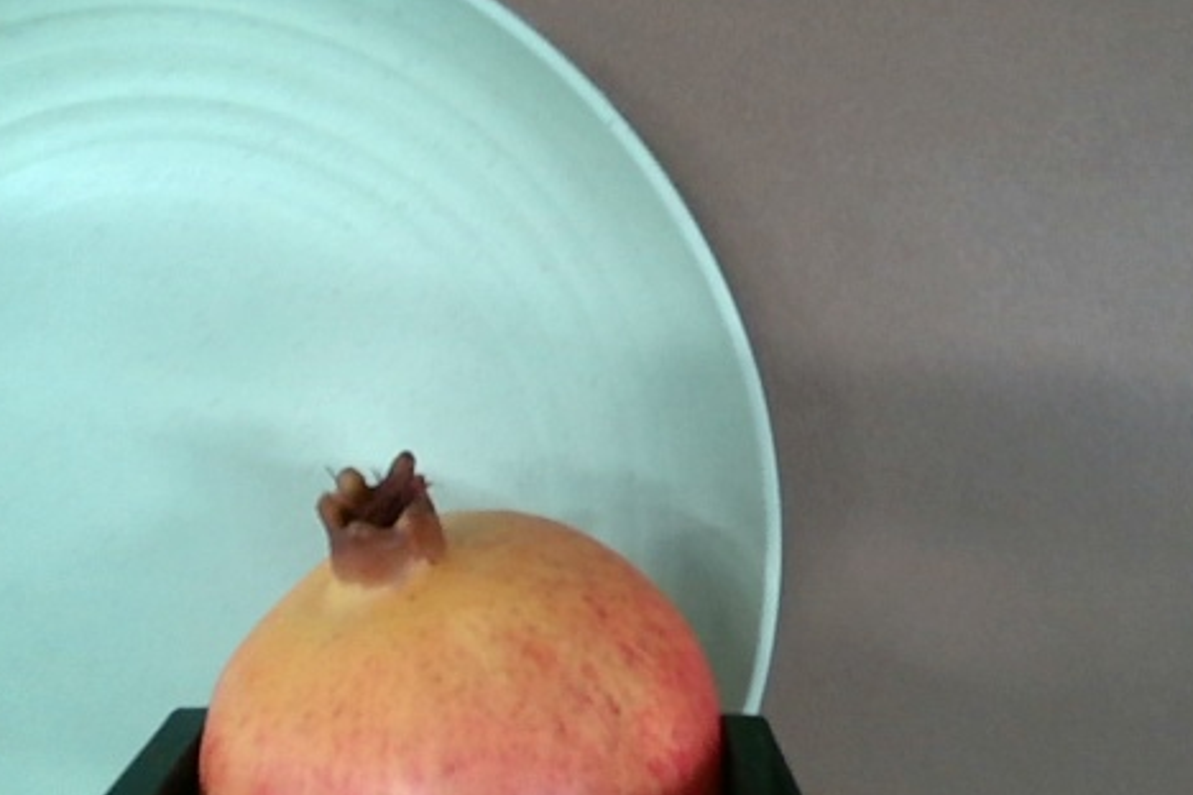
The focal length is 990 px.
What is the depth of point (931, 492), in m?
0.19
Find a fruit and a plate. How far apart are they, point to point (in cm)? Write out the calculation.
Fruit: pixel (461, 742), depth ≈ 11.2 cm
Plate: pixel (146, 200), depth ≈ 18.4 cm
Offset across the image ≈ 9.9 cm
Depth offset = 18.4 - 11.2 = 7.2 cm
Straight-line distance = sqrt(offset across the image^2 + depth offset^2) = sqrt(9.9^2 + 7.2^2) = 12.2 cm
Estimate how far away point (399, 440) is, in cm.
19.0
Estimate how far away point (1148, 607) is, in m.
0.20
